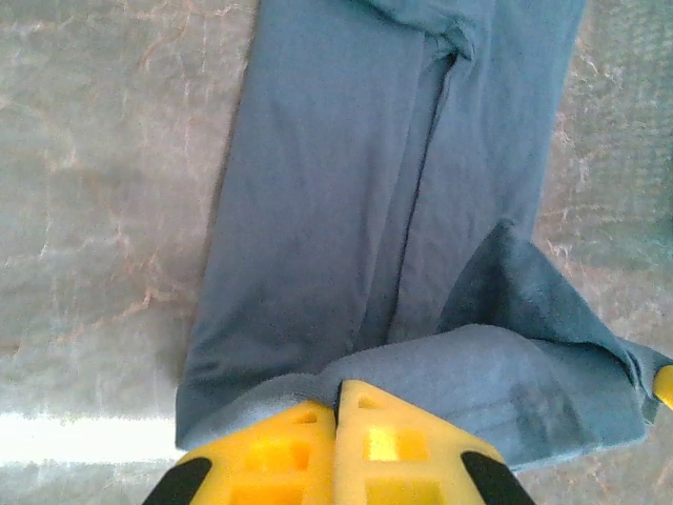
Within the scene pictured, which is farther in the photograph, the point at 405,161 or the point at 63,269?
the point at 405,161

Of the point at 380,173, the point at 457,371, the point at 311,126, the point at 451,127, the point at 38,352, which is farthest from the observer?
the point at 451,127

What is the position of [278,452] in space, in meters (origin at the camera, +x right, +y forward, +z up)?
(-0.009, 0.072, -0.035)

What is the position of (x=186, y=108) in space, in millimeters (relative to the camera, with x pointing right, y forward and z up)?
(-67, 192, 67)

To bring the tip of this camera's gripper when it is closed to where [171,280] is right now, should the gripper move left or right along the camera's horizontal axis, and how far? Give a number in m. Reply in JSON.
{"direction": "left", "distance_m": 0.078}

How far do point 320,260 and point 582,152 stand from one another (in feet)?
0.83

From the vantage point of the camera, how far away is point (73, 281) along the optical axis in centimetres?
17.8

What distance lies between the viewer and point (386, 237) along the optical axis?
10.04 inches

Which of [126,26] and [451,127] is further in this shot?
[451,127]

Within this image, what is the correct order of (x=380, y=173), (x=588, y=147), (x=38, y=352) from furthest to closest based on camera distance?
(x=588, y=147), (x=380, y=173), (x=38, y=352)

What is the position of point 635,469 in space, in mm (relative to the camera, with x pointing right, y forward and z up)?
(338, 456, -240)

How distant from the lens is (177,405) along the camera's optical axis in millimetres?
203

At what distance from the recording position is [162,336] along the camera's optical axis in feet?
0.65

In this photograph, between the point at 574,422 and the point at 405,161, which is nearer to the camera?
the point at 574,422

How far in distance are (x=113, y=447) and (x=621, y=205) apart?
43.5cm

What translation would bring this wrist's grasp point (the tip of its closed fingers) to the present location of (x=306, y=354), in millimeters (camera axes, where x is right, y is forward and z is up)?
(-15, 140, -22)

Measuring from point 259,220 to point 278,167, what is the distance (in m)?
0.03

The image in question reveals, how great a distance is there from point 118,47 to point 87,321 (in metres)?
0.12

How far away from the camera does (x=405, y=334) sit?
26.9cm

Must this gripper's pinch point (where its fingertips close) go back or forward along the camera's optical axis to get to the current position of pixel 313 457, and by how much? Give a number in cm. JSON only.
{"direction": "back", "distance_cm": 2.8}

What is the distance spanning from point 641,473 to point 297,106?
55.1 cm

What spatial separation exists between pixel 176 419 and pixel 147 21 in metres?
0.18

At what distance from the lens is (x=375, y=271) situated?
25.5 cm

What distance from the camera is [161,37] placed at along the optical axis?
0.18 m

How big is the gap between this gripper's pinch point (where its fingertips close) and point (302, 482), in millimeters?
36

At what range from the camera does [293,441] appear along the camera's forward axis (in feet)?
0.23

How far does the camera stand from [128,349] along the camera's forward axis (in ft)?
0.63
